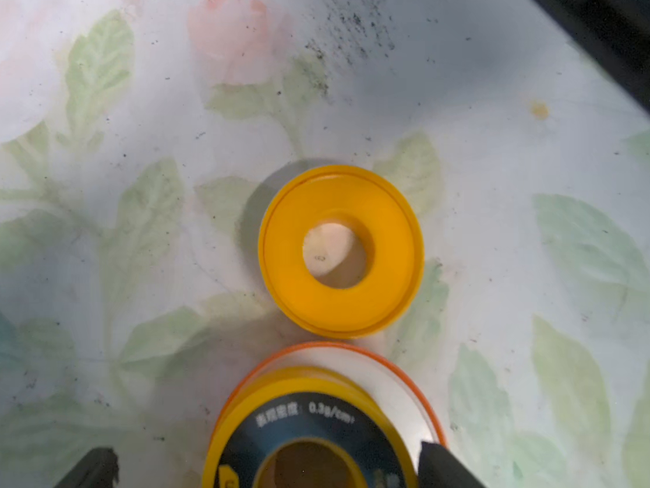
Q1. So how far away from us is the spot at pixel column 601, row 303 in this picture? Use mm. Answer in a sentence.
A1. The estimated depth of the spot at pixel column 601, row 303 from the camera is 161 millimeters.

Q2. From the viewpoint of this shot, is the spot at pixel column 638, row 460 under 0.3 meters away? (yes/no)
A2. Yes

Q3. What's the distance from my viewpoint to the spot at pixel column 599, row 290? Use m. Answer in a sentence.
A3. The spot at pixel column 599, row 290 sits 0.162 meters from the camera.

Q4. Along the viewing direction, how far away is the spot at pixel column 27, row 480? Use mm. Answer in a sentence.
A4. Relative to the camera, the spot at pixel column 27, row 480 sits at a depth of 124 millimeters.

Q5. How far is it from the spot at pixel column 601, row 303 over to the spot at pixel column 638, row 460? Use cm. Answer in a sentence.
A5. Going straight from the spot at pixel column 601, row 303 to the spot at pixel column 638, row 460 covers 4.9 centimeters.

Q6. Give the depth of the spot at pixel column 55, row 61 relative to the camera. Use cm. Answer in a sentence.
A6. The range from the camera to the spot at pixel column 55, row 61 is 14.6 centimeters.

